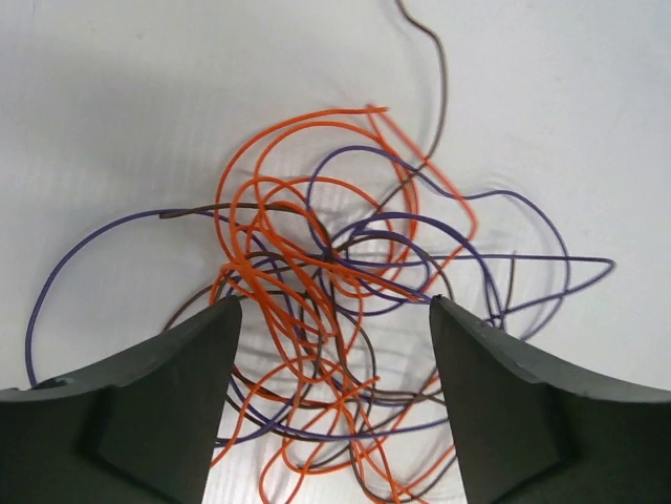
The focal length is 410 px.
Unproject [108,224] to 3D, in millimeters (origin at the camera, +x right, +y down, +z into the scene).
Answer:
(-86, -18, 164)

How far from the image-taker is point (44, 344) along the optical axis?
0.165 meters

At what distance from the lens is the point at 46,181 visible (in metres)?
0.156

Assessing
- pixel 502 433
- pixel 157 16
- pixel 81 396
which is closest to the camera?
pixel 81 396

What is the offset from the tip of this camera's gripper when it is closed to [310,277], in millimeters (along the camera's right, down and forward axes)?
(-5, -13, 28)

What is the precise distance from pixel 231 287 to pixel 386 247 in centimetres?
7.3

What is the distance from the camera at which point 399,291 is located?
19.3cm

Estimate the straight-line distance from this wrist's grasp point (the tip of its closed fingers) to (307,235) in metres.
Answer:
0.047

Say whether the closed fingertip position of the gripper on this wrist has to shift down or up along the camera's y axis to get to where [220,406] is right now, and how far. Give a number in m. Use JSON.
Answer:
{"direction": "down", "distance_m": 0.026}

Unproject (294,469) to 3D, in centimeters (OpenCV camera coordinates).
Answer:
(-1.5, 9.8, 20.0)

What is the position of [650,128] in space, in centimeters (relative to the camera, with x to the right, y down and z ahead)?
(18.1, -7.8, 21.9)

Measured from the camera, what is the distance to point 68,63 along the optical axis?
0.151 metres

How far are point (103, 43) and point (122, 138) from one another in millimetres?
35

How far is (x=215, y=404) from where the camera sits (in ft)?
0.405

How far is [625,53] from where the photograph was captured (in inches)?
8.15

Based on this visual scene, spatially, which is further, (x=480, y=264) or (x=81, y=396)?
(x=480, y=264)

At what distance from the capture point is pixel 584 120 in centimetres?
20.8

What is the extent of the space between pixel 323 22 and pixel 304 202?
7.6 centimetres

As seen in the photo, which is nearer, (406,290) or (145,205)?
(145,205)

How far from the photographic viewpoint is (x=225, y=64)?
16.4cm

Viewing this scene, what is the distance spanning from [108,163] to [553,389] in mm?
165

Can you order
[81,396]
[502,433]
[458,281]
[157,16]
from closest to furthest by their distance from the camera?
[81,396]
[502,433]
[157,16]
[458,281]

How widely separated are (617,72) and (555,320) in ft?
0.446

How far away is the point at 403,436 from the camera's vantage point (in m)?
0.214

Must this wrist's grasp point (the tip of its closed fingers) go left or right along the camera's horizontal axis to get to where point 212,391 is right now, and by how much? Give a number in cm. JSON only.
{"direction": "left", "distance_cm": 3.1}

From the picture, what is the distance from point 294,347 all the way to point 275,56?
0.404ft

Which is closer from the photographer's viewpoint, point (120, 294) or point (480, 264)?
point (120, 294)
